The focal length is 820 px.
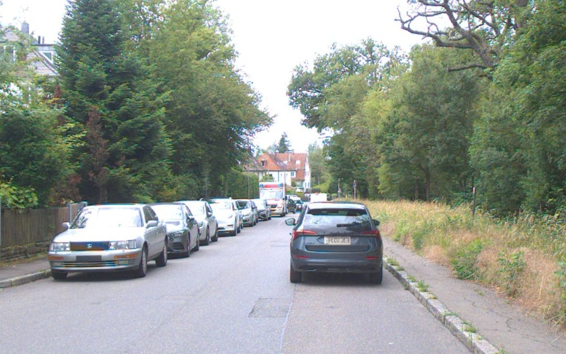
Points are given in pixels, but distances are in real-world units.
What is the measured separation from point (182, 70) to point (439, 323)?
1384 inches

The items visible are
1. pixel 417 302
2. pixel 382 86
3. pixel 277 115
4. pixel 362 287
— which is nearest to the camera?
pixel 417 302

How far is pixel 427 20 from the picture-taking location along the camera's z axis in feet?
146

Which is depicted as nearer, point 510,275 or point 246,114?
point 510,275

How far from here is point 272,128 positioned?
53068 mm

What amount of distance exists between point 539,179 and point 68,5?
1814 centimetres

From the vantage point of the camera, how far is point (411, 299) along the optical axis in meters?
12.8

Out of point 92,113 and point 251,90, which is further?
point 251,90

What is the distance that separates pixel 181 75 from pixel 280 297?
31.7 meters

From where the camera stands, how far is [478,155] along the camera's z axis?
3684 cm

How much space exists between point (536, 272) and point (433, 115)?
31392 millimetres

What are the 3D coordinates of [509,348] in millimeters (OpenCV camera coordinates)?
(2214, 1595, 7909)

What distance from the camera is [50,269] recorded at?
17497 millimetres

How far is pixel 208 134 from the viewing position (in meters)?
46.7

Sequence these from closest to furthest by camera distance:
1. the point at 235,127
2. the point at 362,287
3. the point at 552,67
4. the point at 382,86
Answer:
the point at 362,287 → the point at 552,67 → the point at 235,127 → the point at 382,86

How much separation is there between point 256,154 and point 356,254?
143 ft

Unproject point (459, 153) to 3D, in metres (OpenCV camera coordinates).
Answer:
(9.02, -1.13, 41.73)

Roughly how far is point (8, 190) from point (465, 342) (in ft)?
41.3

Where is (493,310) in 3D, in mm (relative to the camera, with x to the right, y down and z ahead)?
(2804, 1685, 10782)

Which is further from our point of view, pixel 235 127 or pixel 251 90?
pixel 251 90

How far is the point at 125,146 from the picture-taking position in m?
30.4

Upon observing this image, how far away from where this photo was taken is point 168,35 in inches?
1753

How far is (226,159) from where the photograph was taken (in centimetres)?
5430
